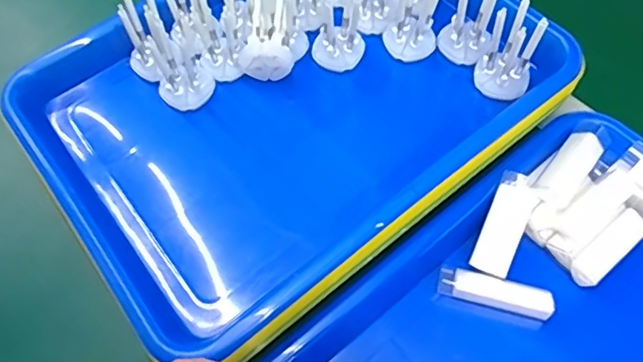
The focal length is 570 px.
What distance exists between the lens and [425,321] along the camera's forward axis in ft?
1.147

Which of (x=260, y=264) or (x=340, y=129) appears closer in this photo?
(x=260, y=264)

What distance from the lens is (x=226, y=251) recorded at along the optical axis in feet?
1.117

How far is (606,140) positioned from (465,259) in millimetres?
124

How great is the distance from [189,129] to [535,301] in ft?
0.801

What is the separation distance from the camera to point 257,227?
35.0 cm

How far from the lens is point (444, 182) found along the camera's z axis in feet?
1.104

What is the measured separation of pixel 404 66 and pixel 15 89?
27.3cm

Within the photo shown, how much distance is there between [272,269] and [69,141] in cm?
17.2

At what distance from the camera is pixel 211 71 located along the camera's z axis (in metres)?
0.395

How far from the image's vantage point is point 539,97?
363 mm

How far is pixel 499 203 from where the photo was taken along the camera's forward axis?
0.359m

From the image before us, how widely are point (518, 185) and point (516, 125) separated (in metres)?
0.037

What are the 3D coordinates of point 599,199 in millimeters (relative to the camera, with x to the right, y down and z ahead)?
(173, 11, 363)

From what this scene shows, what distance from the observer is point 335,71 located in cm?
40.4

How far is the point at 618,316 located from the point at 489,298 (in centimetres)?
8.9

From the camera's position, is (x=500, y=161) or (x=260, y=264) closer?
(x=260, y=264)

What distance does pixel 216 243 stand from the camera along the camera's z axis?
0.343 meters

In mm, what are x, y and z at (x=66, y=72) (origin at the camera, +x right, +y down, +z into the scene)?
(-184, -78, 394)

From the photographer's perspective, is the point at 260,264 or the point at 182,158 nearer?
the point at 260,264

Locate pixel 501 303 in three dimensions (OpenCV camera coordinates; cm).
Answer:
(10.6, 7.1, 34.5)
